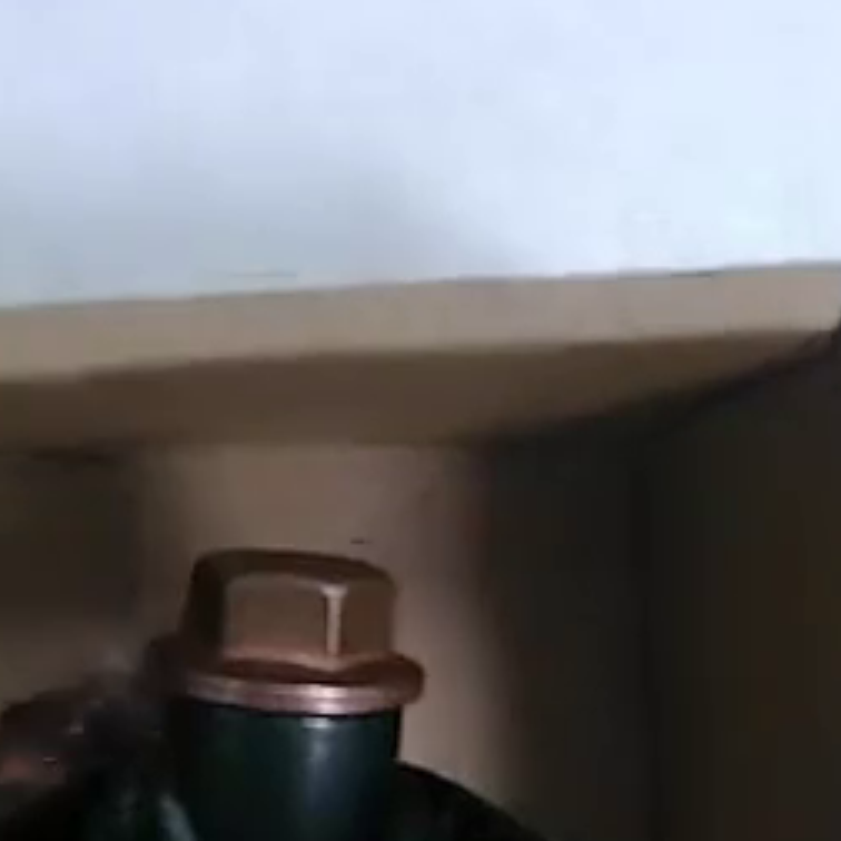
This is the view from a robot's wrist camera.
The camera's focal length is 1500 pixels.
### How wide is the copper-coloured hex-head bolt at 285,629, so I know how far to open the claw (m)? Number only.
0.018

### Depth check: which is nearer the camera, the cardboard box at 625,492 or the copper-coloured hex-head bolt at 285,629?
copper-coloured hex-head bolt

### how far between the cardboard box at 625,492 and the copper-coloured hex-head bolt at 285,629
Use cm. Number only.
5.3

